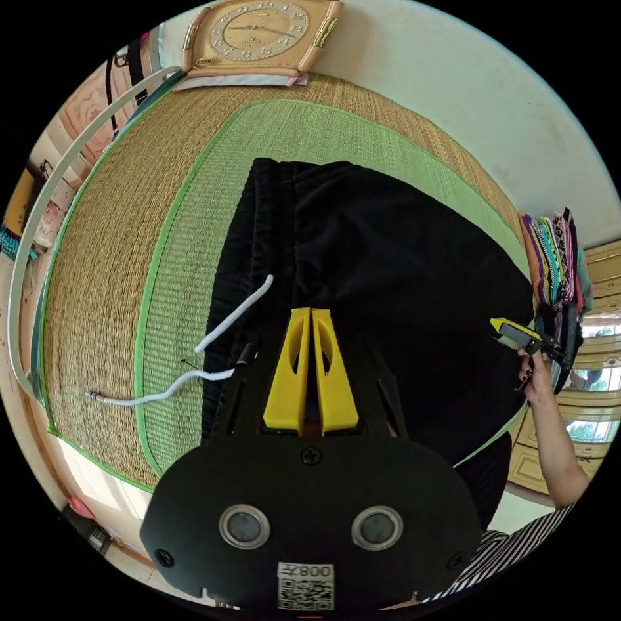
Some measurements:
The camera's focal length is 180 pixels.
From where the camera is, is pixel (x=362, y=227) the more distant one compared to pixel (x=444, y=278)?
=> no
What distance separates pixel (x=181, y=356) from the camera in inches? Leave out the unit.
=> 6.7
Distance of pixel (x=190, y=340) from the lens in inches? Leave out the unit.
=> 6.9
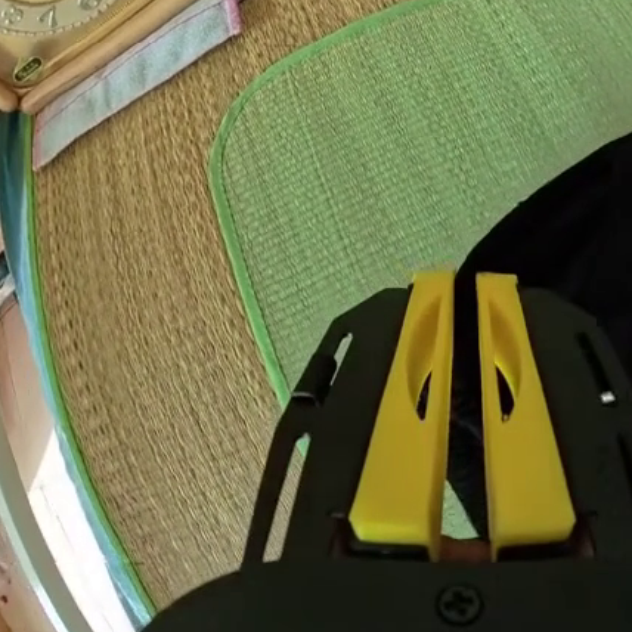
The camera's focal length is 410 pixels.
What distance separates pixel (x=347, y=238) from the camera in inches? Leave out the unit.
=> 13.8
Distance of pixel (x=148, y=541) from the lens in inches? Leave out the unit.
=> 16.4
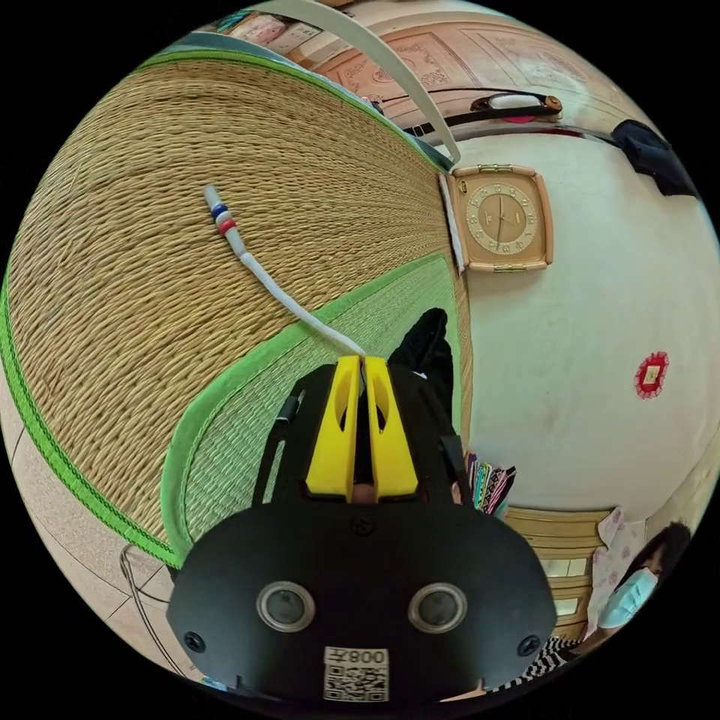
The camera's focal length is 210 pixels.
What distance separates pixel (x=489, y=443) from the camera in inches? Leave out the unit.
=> 47.9
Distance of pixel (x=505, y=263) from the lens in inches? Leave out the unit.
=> 23.8
